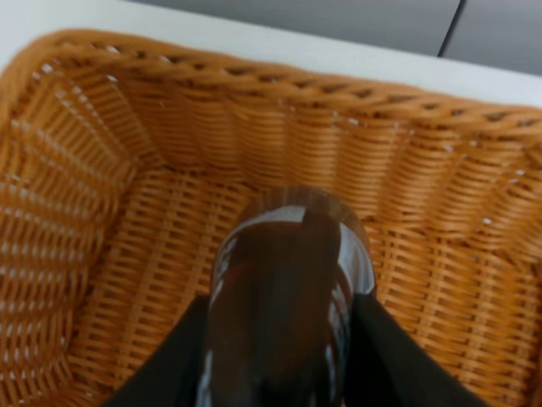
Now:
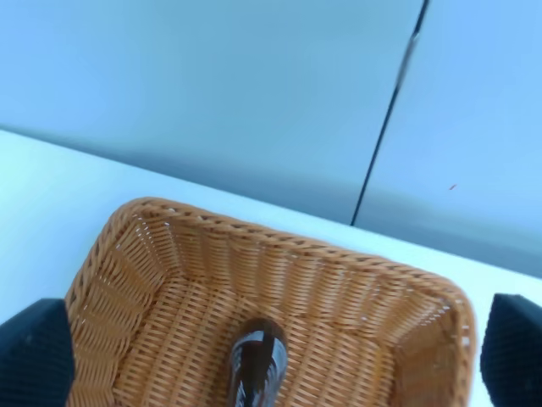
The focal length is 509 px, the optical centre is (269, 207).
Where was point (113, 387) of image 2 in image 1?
[69, 353]
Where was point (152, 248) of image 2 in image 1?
[97, 125]
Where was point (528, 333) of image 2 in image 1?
on the gripper
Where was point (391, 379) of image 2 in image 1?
[534, 318]
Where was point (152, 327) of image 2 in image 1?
[122, 253]
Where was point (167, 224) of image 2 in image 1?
[112, 79]
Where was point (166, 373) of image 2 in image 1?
[152, 325]
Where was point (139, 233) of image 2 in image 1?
[64, 100]
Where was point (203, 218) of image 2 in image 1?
[171, 60]
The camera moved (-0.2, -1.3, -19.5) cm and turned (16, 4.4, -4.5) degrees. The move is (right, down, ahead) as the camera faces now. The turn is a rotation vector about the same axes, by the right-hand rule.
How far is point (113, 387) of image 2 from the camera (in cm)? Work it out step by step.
In image 1: (69, 353)
Lens distortion: small
With the camera's turn undone = (69, 353) rotated by (-16, -4.4, 4.5) degrees = (-27, 513)
Shift in x = -27 − 113 = -140 px
Pixels from centre = -27 − 269 = -296 px
Depth = (focal length × move right − pixels from centre × move ahead) / shift = (509 × (-0.2) − (-296) × (-19.5)) / (-140) = (-101.8 − 5772) / (-140) = -5873.8 / (-140) = 42.0 cm
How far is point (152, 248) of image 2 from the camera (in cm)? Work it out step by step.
In image 1: (97, 125)
Lens distortion: small
With the camera's turn undone = (97, 125) rotated by (-16, -4.4, 4.5) degrees = (55, 253)
Shift in x = 55 − 152 = -97 px
Pixels from centre = 55 − 269 = -214 px
Depth = (focal length × move right − pixels from centre × move ahead) / shift = (509 × (-0.2) − (-214) × (-19.5)) / (-97) = (-101.8 − 4173) / (-97) = -4274.8 / (-97) = 44.1 cm
